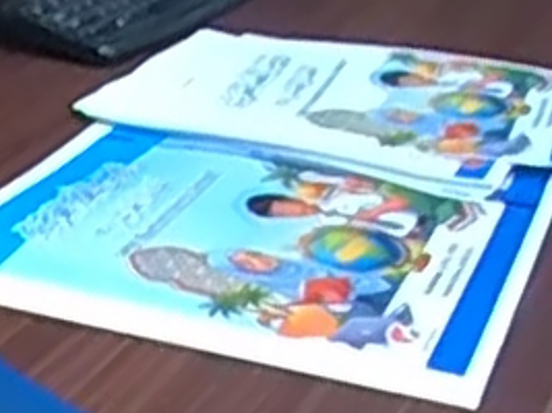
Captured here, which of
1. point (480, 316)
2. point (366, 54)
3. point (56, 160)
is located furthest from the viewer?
point (366, 54)

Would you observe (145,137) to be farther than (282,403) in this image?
Yes

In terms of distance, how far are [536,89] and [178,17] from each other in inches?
12.21

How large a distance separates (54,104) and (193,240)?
0.790 ft

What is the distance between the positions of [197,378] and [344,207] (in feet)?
0.706

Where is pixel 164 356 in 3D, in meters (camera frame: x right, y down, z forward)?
(-0.056, 0.075, 0.635)

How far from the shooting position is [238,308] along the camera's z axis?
0.664 metres

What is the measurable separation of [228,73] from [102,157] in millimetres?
172

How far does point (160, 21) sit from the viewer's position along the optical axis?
1082 millimetres

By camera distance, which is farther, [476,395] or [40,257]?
[40,257]

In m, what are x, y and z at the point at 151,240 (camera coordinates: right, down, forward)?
(-0.071, 0.019, 0.727)

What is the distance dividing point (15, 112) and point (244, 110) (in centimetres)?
17.1

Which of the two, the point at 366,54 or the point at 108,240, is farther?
the point at 366,54

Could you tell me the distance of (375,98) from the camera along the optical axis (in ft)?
3.133

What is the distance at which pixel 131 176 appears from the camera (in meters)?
0.806

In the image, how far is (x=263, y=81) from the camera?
38.79 inches

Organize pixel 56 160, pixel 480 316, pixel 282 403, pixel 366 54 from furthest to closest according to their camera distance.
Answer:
pixel 366 54
pixel 56 160
pixel 480 316
pixel 282 403

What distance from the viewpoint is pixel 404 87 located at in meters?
1.002

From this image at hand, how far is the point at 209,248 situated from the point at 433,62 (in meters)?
0.397

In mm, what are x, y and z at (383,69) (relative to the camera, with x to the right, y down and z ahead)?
(86, -110, 1034)

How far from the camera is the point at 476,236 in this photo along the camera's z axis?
0.763m

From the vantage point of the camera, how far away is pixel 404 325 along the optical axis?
658 mm

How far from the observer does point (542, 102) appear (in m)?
0.983
